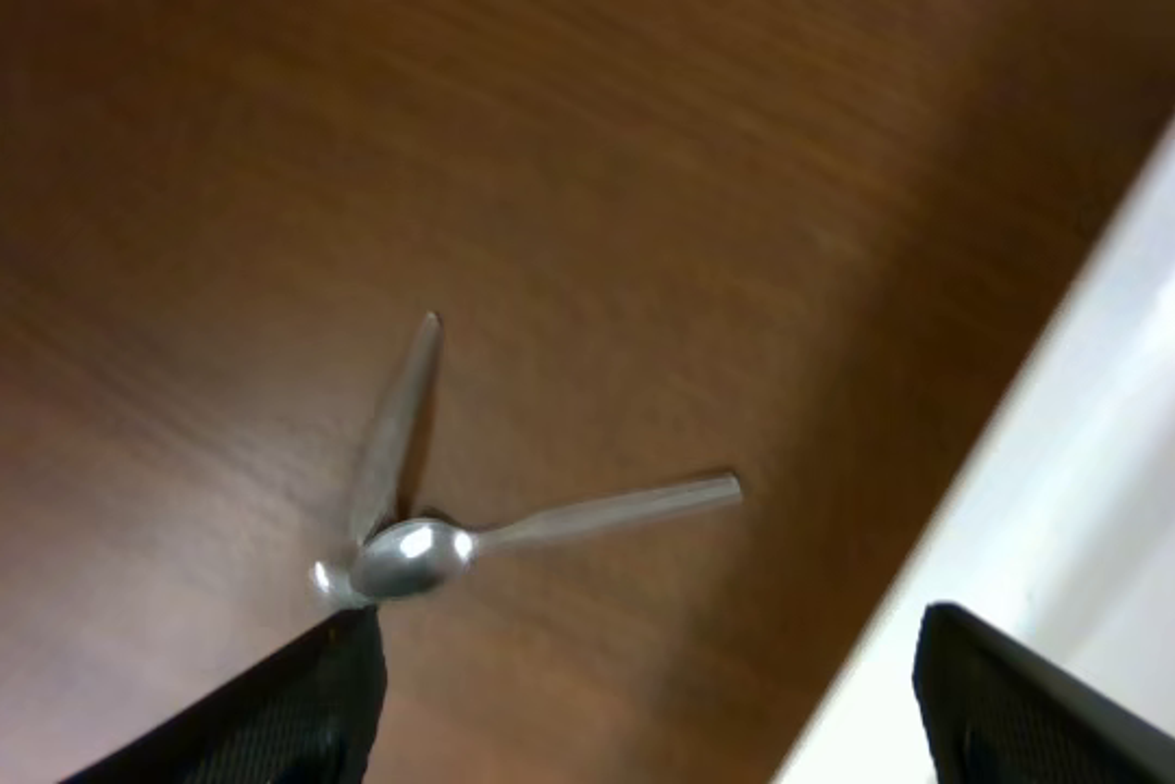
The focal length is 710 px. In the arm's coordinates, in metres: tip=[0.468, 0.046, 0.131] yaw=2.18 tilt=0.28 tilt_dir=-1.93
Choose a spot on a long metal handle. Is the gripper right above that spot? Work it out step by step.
Long metal handle: at (558, 523)
Spot straight below the gripper: (721, 403)
Error right in the picture ≈ -0.056 m
Error up in the picture ≈ -0.047 m
Picture right, in the arm's axes = (cos(yaw), sin(yaw)) = (cos(2.18), sin(2.18)) = (-0.572, 0.820)
Picture up, in the arm's axes = (-sin(yaw), cos(yaw)) = (-0.820, -0.572)
Move = error right × picture right + error up × picture up = -0.056 × (-0.572, 0.820) + (-0.047) × (-0.820, -0.572) = (0.071, -0.019) m
Target = tip + move = (0.468, 0.046) + (0.071, -0.019) = (0.539, 0.027) m
Length of the move = √(0.071² + (-0.019)²) = 0.073 m
Lined up (within 0.02 m)? 0.073 ≥ 0.02, so no
